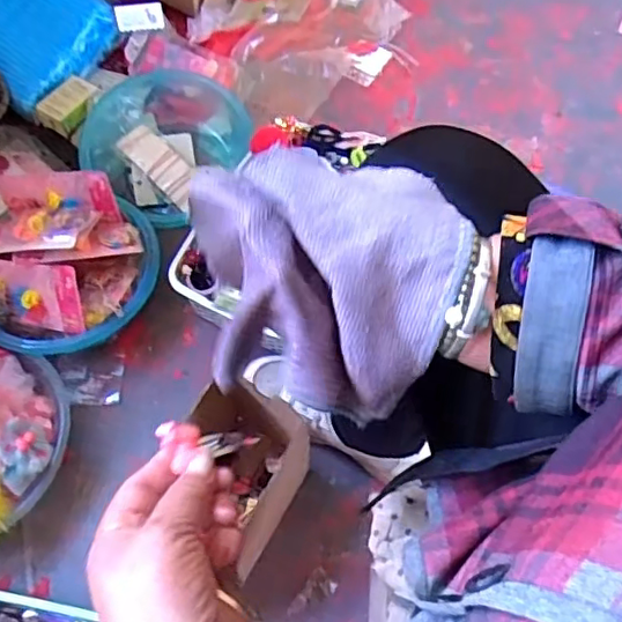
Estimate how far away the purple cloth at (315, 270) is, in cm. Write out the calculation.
Opposite edges: (194, 233), (475, 233)
Real span ~ 14.6 cm
Apparent span = 475 - 194 = 281 px
Focal length ~ 680 px
Depth = focal length * real span / apparent span = 680 * 14.6 / 281 = 35.3 cm
